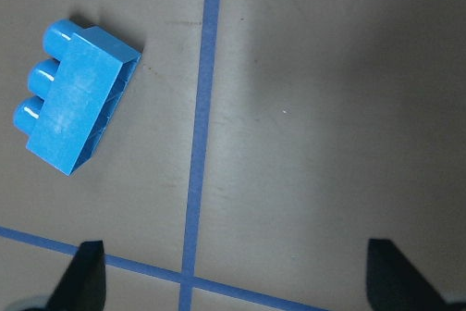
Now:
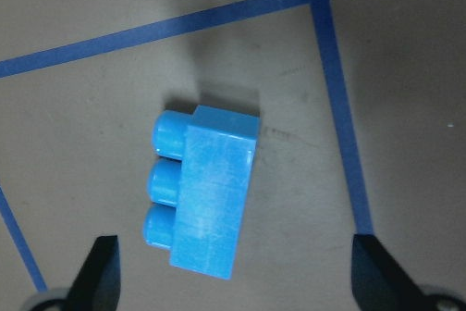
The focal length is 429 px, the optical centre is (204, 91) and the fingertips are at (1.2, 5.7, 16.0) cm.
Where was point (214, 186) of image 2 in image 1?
[79, 91]
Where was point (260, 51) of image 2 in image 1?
out of view
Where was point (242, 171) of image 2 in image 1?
[105, 87]
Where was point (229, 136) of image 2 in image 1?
[102, 52]
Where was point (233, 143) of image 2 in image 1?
[103, 59]
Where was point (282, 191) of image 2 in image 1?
[142, 123]
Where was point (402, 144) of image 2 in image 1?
[244, 115]
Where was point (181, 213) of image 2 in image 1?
[46, 106]
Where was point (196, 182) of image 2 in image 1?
[66, 84]
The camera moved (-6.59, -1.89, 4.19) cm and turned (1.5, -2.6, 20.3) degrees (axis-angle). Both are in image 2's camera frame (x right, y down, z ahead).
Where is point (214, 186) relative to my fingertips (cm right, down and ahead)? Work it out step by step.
In image 1: (79, 91)
Lens distortion: small
With the camera's turn undone = (79, 91) rotated by (-1.5, 2.6, -20.3) degrees = (109, 141)
Disparity in x = 109 - 214 = -105 px
Pixels from centre = 109 - 204 = -95 px
Depth = (focal length * move right - pixels from centre * move ahead) / disparity = (429 * (-6.59) - (-95) * 4.19) / (-105) = (-2827.11 - (-398.05)) / (-105) = -2429.06 / (-105) = 23.1 cm
Right of the camera = (x - centre x) * depth / focal length = (214 - 204) * 23.1 / 429 = 0.5 cm
Down from the camera = (y - centre y) * depth / focal length = (186 - 91) * 23.1 / 429 = 5.1 cm
From the fingertips = (right, down, depth) - fingertips = (0.5, 5.1, 23.1) - (1.2, 5.7, 16.0) = (-0.7, -0.6, 7.1) cm
Between the fingers? no
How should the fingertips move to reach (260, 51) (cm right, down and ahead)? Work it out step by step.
In image 1: out of view, so can't triangulate
Depth by eye ~ 23.4 cm
Right of the camera = (x - centre x) * depth / focal length = (260 - 204) * 23.4 / 429 = 3.1 cm
Down from the camera = (y - centre y) * depth / focal length = (51 - 91) * 23.4 / 429 = -2.2 cm
From the fingertips = (right, down, depth) - fingertips = (3.1, -2.2, 23.4) - (1.2, 5.7, 16.0) = (1.9, -7.9, 7.4) cm
Between the fingers? no
